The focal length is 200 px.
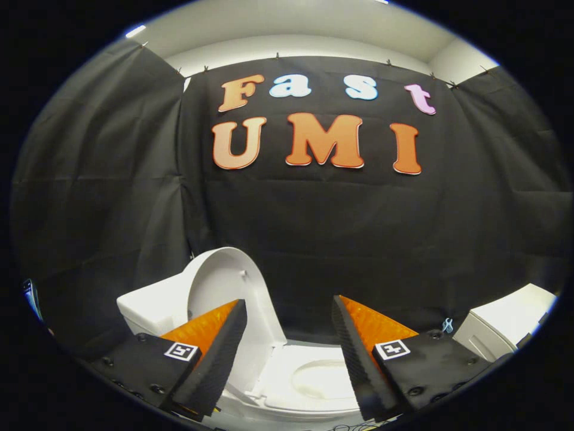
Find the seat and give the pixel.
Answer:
(280,374)

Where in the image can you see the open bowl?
(322,378)

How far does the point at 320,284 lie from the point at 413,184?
819mm

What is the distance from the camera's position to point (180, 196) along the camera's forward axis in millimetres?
1105

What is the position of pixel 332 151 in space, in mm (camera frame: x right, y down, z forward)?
(240, -391, 973)

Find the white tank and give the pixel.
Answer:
[152, 308]

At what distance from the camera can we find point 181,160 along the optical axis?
1.12 m

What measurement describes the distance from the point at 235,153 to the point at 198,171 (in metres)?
0.29

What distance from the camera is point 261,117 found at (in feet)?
3.46

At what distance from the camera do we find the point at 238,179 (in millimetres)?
1098

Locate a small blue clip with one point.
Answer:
(447, 325)

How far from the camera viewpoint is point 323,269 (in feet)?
3.31

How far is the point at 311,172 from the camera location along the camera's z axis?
1002mm

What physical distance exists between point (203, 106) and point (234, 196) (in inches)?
34.30

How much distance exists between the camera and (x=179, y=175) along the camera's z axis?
1.12m

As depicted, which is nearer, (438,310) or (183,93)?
(438,310)

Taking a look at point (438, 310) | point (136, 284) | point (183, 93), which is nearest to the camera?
point (136, 284)

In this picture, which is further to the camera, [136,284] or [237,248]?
[237,248]

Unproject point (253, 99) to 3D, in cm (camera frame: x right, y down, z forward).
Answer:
(-22.3, -87.8, 106.7)

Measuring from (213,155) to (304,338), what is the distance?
1487 mm

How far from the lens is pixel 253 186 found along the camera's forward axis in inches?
42.43
